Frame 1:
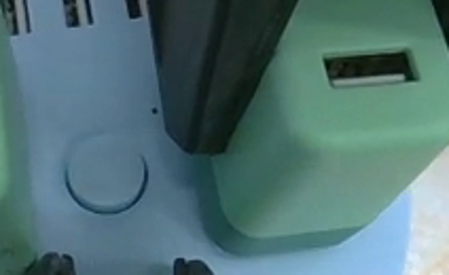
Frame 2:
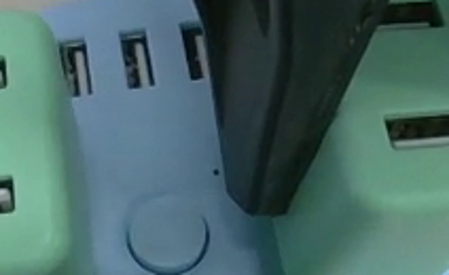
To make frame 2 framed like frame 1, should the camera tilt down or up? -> down
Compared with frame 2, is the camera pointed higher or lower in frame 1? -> lower
